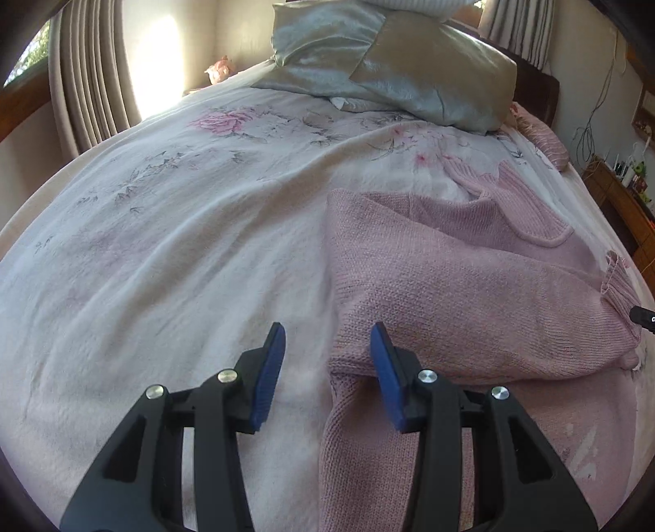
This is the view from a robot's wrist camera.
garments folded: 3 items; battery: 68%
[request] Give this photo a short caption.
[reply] A robotic gripper faces a partly folded pink knit on a floral bedspread.
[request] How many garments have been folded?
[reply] 3 items have been folded.
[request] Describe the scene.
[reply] A pink knitted garment lies partly folded on a bed with a pale floral cover, with satin pillows at the far end. Black gripper fingers with blue tips reach in from the bottom of the view. A curtain is on the left, and wooden furniture stands on the right.
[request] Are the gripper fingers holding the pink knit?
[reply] No, the gripper fingers are open and not holding it.
[request] What's the depth to the silvery satin pillows @ <389, 65>?
[reply] 0.412 m
